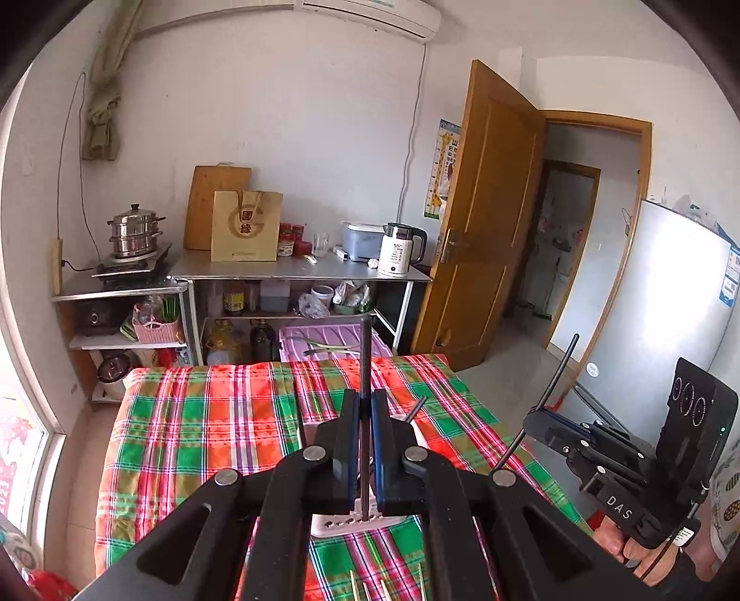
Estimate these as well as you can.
Prompt: For this image, determine the depth of pixel (x=578, y=361). [centimetres] Just the number.
Response: 229.4

Prompt: Pixel (x=318, y=340) or pixel (x=355, y=437): which one is farther away from the camera?
Response: pixel (x=318, y=340)

Prompt: So how far is pixel (x=318, y=340) from pixel (x=355, y=437) in centimetres? Just the number.
Response: 140.3

